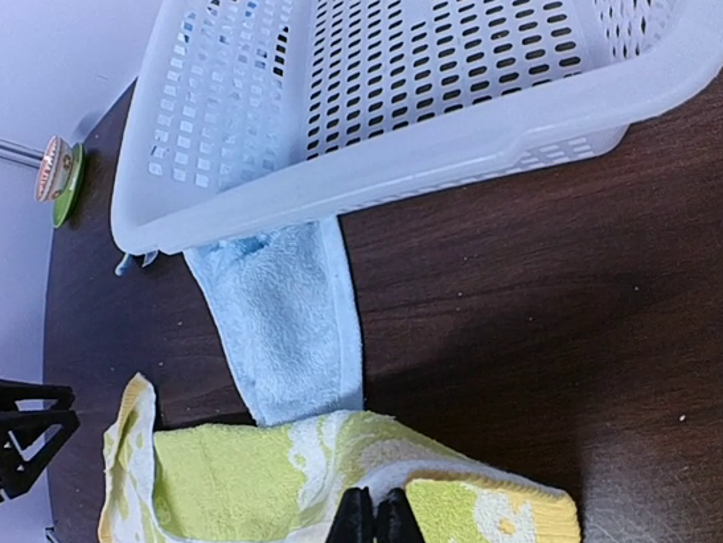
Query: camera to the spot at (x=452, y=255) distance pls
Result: 211 millimeters.
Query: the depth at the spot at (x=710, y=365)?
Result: 132 millimeters.
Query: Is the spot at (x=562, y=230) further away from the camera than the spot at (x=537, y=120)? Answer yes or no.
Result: Yes.
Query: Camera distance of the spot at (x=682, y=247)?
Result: 146 millimeters.
